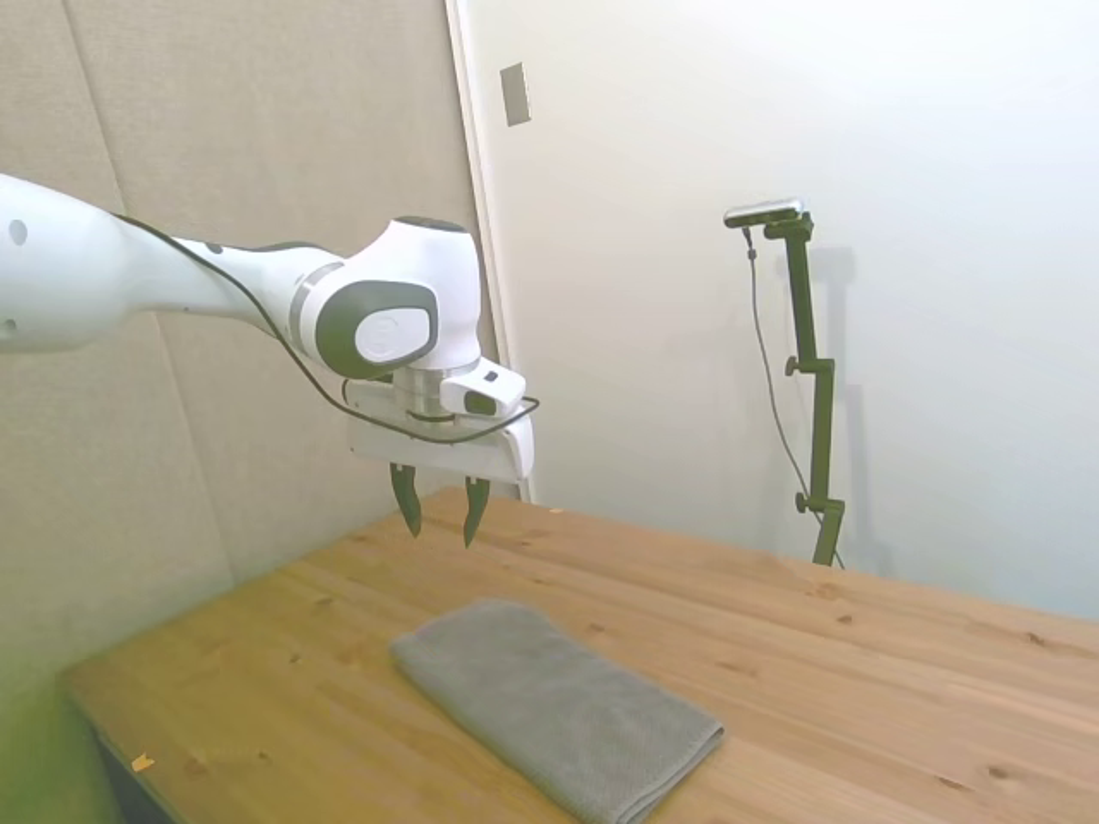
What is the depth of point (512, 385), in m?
0.67
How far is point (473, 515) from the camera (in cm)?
73.4
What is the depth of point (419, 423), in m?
0.70
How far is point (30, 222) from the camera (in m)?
0.39
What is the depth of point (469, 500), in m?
0.73
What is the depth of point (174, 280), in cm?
54.4
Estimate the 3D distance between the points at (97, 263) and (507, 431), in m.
0.36
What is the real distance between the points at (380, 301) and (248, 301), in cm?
14.2
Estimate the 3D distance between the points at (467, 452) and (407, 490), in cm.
9.7
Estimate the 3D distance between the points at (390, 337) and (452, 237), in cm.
10.8
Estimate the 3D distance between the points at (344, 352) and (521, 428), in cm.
19.2
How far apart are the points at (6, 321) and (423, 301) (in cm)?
28.2
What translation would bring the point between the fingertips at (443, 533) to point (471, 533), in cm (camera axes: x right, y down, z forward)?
3.4, -0.4, -2.4
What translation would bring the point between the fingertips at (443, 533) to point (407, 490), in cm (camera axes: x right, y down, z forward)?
-3.5, -5.2, -2.7
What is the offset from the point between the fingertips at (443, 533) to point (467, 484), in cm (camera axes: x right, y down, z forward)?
3.3, -6.0, -5.0
